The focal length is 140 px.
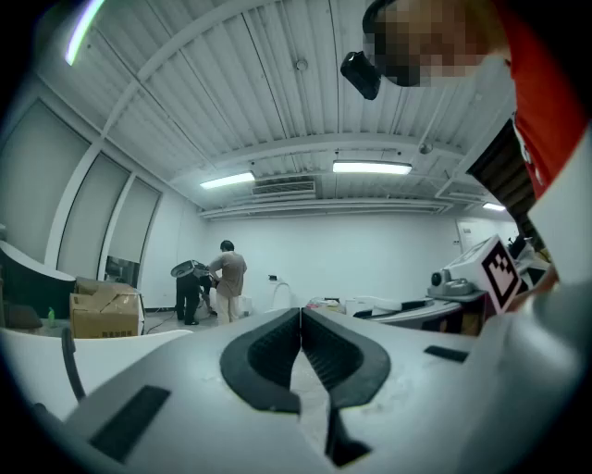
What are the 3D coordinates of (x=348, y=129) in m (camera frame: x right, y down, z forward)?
(0.711, -1.501, 1.602)

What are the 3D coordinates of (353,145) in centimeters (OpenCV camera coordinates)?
(78.6, -126.4, 166.6)

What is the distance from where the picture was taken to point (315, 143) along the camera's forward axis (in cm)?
169.6

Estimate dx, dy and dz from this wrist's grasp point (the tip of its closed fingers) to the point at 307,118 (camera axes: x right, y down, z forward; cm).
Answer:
(12.7, -161.3, 139.8)

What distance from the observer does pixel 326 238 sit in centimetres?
304.6

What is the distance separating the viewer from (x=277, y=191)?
266.0 cm

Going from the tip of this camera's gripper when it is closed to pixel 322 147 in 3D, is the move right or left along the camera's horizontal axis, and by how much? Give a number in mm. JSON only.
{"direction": "right", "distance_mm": 344}

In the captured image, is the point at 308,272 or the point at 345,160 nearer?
the point at 345,160

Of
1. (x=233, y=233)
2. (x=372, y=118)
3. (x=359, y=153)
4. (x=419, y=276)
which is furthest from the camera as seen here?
(x=233, y=233)

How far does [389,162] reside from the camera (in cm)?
163.2

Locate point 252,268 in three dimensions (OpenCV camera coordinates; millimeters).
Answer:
(-1059, 760, 3138)

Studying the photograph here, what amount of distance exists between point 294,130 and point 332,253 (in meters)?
2.371

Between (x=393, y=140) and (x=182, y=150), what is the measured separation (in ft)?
11.171

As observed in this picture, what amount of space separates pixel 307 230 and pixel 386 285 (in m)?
2.097

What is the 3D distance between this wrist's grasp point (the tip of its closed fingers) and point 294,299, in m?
2.983

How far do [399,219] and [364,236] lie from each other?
97.8 cm

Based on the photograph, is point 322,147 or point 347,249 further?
point 347,249

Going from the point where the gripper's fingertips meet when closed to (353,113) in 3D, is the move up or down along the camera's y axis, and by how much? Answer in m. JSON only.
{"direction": "up", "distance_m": 1.629}

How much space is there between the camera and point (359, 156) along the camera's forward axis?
2038 millimetres

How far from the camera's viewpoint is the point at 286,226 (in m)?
3.279

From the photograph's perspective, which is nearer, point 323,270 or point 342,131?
point 342,131

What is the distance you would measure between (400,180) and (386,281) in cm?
215.1

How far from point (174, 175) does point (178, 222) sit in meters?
1.137

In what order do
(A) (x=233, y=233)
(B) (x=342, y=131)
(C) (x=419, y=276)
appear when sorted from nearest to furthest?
1. (B) (x=342, y=131)
2. (C) (x=419, y=276)
3. (A) (x=233, y=233)

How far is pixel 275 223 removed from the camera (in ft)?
10.986

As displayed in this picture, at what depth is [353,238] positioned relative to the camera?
9.652 feet

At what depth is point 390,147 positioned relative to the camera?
1581mm
